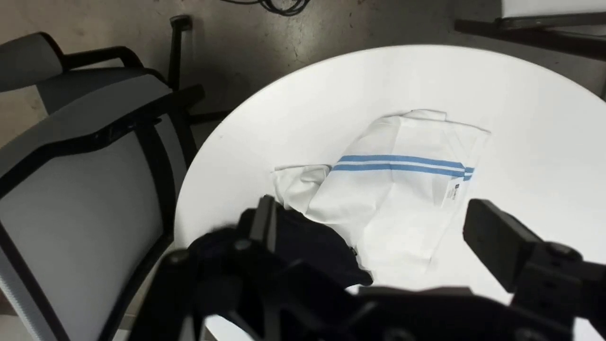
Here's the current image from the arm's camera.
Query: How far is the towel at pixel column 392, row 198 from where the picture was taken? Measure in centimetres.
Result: 60.8
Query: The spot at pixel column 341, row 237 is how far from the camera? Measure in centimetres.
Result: 59.3
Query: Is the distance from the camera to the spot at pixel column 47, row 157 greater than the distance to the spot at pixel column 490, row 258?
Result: yep
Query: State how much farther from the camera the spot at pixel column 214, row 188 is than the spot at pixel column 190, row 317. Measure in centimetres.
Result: 59.4
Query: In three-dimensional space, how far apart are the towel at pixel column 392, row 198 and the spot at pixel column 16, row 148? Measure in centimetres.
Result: 60.3
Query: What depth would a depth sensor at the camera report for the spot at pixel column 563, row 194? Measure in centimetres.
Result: 56.4
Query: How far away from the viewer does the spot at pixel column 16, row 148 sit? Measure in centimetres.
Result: 52.7
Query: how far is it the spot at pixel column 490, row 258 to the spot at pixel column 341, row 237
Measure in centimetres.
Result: 46.0
